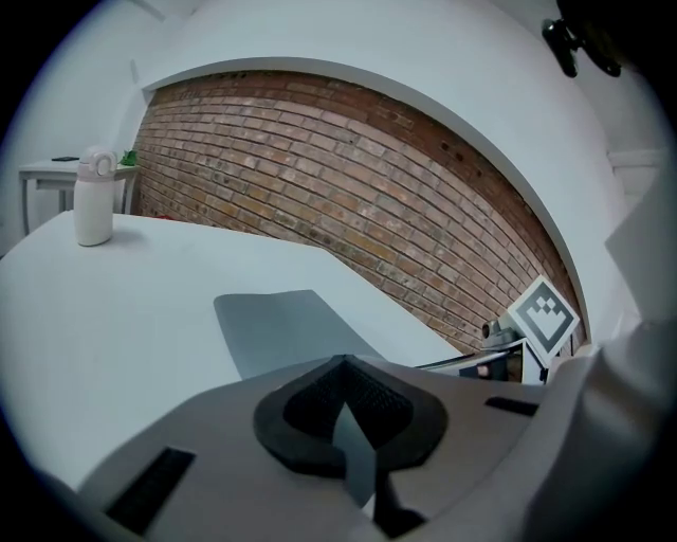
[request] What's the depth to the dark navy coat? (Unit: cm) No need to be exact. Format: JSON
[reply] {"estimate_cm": null}
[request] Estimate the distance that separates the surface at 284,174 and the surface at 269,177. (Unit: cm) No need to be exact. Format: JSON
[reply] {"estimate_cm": 7}
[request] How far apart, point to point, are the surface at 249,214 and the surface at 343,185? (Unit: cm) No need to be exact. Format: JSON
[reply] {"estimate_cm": 43}
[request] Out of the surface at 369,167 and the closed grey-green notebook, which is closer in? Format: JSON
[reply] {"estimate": "closed grey-green notebook"}
